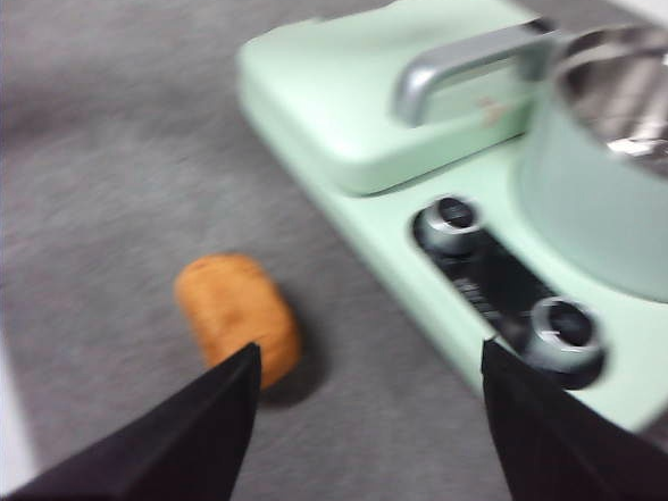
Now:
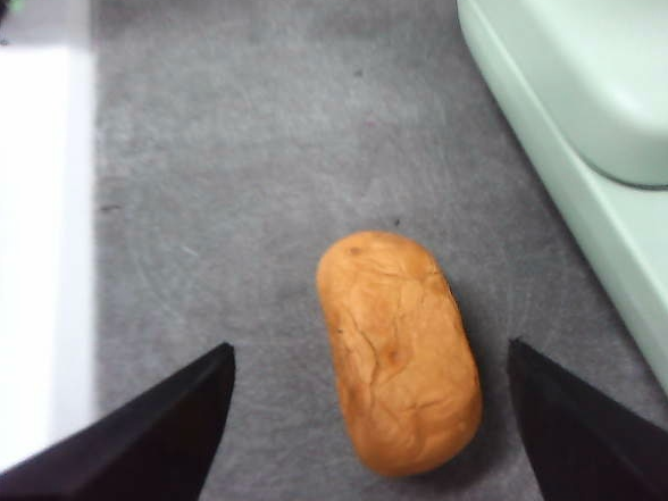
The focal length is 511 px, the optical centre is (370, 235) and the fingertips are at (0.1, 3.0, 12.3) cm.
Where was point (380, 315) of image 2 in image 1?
[220, 296]
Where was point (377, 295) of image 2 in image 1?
[217, 286]
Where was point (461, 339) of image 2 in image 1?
[277, 300]
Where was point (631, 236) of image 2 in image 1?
[366, 223]
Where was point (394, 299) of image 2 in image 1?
[229, 286]
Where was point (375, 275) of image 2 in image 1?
[214, 276]
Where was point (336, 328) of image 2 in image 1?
[193, 312]
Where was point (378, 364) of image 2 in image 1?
[224, 323]
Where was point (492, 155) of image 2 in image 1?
[288, 199]
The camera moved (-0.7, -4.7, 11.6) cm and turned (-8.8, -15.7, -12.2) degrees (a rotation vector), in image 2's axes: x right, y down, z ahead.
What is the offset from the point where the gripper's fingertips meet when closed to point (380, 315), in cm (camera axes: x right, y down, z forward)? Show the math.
Match in image 1: (220, 296)
Lens distortion: small
With the camera's turn undone = (220, 296) rotated by (8.8, 15.7, 12.2) degrees = (363, 199)
Disparity in y = 199 - 315 = -116 px
Pixels from centre = 199 - 235 = -36 px
Depth = (focal length · move down - pixels from centre · move ahead) / disparity = (511 · (-4.7) - (-36) · 11.6) / (-116) = (-2401.7 - (-417.6)) / (-116) = -1984.1 / (-116) = 17.1 cm
Right of the camera = (x - centre x) · depth / focal length = (380 - 370) · 17.1 / 511 = 0.3 cm
Down from the camera = (y - centre y) · depth / focal length = (315 - 235) · 17.1 / 511 = 2.7 cm
Offset = (right, down, depth) - fingertips = (0.3, 2.7, 17.1) - (0.1, 3.0, 12.3) = (0.2, -0.3, 4.8) cm
Between the fingers? no
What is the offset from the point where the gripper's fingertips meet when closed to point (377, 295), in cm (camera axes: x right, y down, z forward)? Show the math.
Match in image 1: (217, 286)
Lens distortion: small
With the camera's turn undone = (217, 286) rotated by (8.8, 15.7, 12.2) degrees = (362, 189)
Disparity in y = 189 - 295 = -106 px
Pixels from centre = 189 - 235 = -46 px
Depth = (focal length · move down - pixels from centre · move ahead) / disparity = (511 · (-4.7) - (-46) · 11.6) / (-106) = (-2401.7 - (-533.6)) / (-106) = -1868.1 / (-106) = 17.6 cm
Right of the camera = (x - centre x) · depth / focal length = (377 - 370) · 17.6 / 511 = 0.2 cm
Down from the camera = (y - centre y) · depth / focal length = (295 - 235) · 17.6 / 511 = 2.1 cm
Offset = (right, down, depth) - fingertips = (0.2, 2.1, 17.6) - (0.1, 3.0, 12.3) = (0.1, -0.9, 5.3) cm
Between the fingers? no
